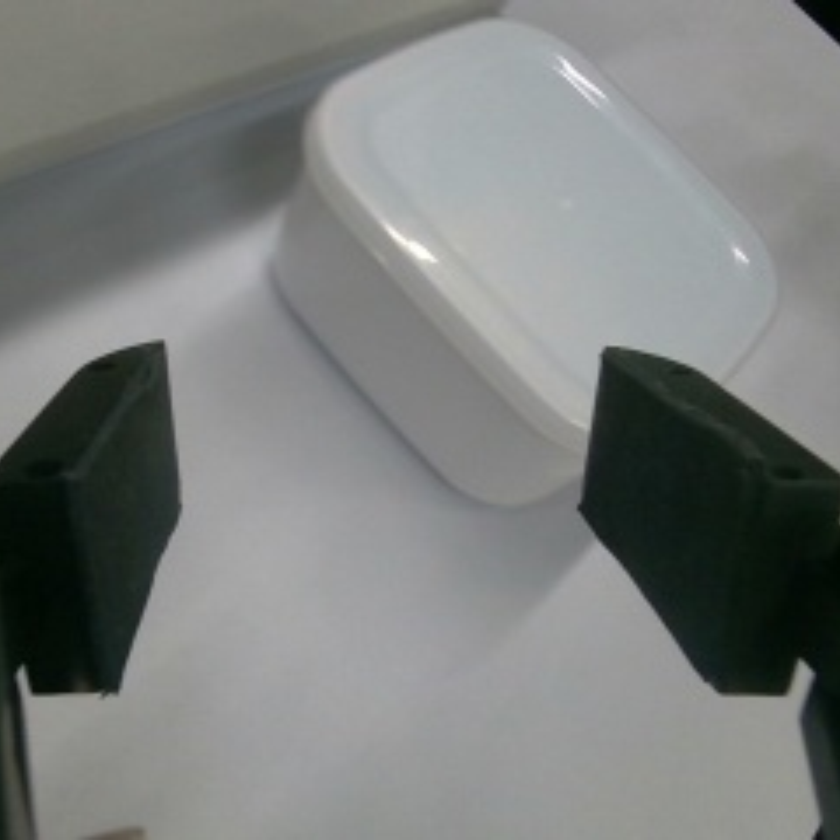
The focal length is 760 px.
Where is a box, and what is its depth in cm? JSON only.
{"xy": [526, 246], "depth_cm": 19.1}
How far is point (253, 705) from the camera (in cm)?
18.2
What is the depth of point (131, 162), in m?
0.239
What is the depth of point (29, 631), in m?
0.079
